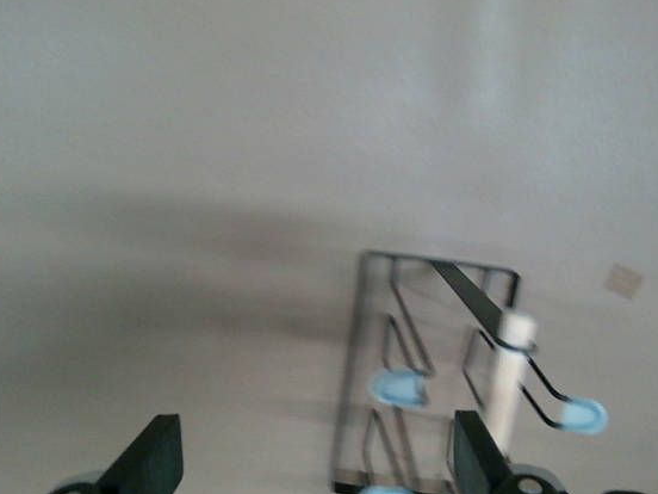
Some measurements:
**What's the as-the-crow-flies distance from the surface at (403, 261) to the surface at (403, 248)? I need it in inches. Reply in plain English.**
Straight-line distance, the surface at (403, 261) to the surface at (403, 248): 0.4 inches.

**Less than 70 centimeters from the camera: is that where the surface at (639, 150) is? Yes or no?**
yes

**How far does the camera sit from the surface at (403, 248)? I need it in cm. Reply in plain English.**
From the viewpoint of this photo, the surface at (403, 248) is 38.8 centimeters away.

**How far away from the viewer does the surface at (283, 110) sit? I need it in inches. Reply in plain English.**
The surface at (283, 110) lies at roughly 14.6 inches from the camera.

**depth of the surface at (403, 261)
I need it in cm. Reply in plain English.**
From the lens, the surface at (403, 261) is about 39.0 centimeters away.

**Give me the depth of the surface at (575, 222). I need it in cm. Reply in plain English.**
In this image, the depth of the surface at (575, 222) is roughly 37.8 centimeters.

